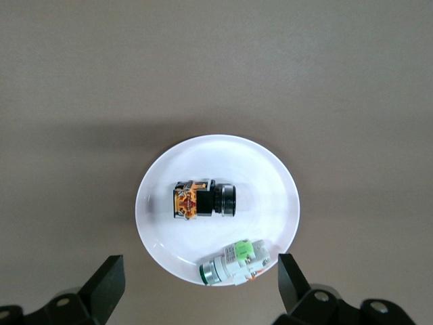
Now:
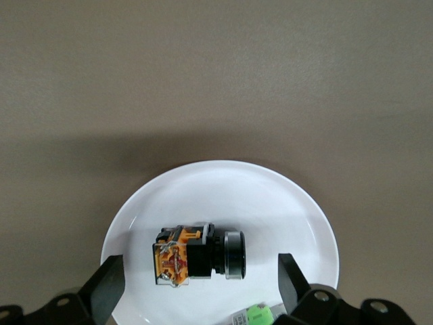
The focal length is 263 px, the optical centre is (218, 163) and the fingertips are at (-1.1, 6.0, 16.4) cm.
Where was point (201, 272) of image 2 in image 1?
[205, 210]
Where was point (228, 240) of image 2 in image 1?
[224, 190]
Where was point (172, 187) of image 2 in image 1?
[185, 153]
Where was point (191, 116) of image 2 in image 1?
[195, 102]
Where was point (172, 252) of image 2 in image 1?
[186, 196]
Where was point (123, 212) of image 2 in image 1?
[152, 169]
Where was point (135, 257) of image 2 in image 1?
[158, 202]
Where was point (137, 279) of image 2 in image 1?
[159, 217]
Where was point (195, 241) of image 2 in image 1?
[202, 189]
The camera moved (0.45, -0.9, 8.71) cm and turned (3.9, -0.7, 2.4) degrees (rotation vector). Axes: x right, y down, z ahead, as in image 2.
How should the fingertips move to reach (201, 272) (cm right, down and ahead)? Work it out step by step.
In image 1: (205, 210)
Lens distortion: small
Without the rotation = (205, 210) rotated by (-3.9, 0.7, -2.4) degrees = (210, 229)
Parallax in y = 229 - 272 = -43 px
Pixels from centre = 229 - 163 = 66 px
Depth = (focal length * move down - pixels from centre * move ahead) / parallax = (263 * (-0.9) - 66 * 8.71) / (-43) = (-236.7 - 574.86) / (-43) = -811.56 / (-43) = 18.9 cm
Right of the camera = (x - centre x) * depth / focal length = (201 - 218) * 18.9 / 263 = -1.2 cm
Down from the camera = (y - centre y) * depth / focal length = (272 - 163) * 18.9 / 263 = 7.8 cm
From the fingertips = (right, down, depth) - fingertips = (-1.2, 7.8, 18.9) - (-1.1, 6.0, 16.4) = (-0.1, 1.8, 2.5) cm
Would the fingertips close on that exact spot? no
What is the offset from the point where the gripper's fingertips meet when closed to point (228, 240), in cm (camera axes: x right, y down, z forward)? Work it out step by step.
In image 1: (224, 190)
Lens distortion: small
Without the rotation = (224, 190) rotated by (-3.9, 0.7, -2.4) degrees = (229, 208)
Parallax in y = 208 - 240 = -32 px
Pixels from centre = 208 - 163 = 45 px
Depth = (focal length * move down - pixels from centre * move ahead) / parallax = (263 * (-0.9) - 45 * 8.71) / (-32) = (-236.7 - 391.95) / (-32) = -628.65 / (-32) = 19.6 cm
Right of the camera = (x - centre x) * depth / focal length = (228 - 218) * 19.6 / 263 = 0.7 cm
Down from the camera = (y - centre y) * depth / focal length = (240 - 163) * 19.6 / 263 = 5.7 cm
From the fingertips = (right, down, depth) - fingertips = (0.7, 5.7, 19.6) - (-1.1, 6.0, 16.4) = (1.8, -0.3, 3.2) cm
Would the fingertips close on that exact spot? no
